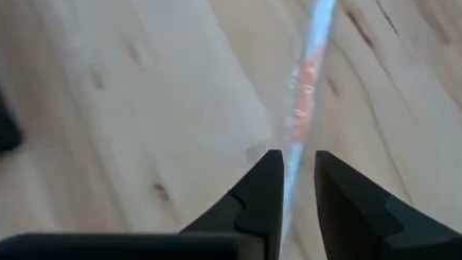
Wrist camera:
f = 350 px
The estimated depth of the lone wrapped toothbrush located at <304, 87> from the camera is 8 inches.
The lateral correction needed for the lone wrapped toothbrush located at <304, 87> is to the right.
